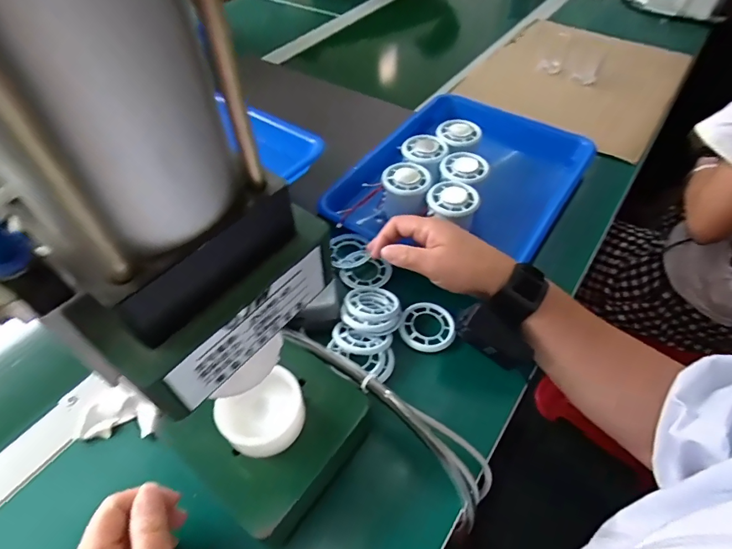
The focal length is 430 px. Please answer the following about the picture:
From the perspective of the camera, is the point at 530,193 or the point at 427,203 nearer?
the point at 427,203

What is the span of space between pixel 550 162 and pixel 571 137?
4.5 centimetres

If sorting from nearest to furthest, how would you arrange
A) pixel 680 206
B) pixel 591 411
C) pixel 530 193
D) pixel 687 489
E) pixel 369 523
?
pixel 687 489, pixel 369 523, pixel 591 411, pixel 530 193, pixel 680 206

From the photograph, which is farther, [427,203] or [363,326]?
[427,203]

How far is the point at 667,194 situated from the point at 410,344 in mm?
1446

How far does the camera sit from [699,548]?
0.23 metres

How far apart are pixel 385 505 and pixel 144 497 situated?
0.608 feet

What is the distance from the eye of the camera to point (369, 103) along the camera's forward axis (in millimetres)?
730

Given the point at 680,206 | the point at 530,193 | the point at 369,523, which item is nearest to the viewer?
the point at 369,523

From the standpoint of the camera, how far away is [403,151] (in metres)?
0.54

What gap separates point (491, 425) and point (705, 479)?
0.18 meters

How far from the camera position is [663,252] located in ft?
2.55

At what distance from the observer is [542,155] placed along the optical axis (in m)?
0.65

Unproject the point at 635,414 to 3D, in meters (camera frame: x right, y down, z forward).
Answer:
(0.242, 0.125, 0.381)

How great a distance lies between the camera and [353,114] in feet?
2.51

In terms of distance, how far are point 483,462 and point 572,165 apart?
0.47 meters

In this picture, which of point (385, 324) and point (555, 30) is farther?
point (555, 30)

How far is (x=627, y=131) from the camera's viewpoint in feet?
3.36

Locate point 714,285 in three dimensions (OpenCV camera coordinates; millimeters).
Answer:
(555, 18, 677)

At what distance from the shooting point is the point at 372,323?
1.361ft

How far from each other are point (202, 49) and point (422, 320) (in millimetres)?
355

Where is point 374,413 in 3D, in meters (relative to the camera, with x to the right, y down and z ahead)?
(0.007, 0.122, 0.374)

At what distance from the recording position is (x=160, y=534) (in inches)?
10.52
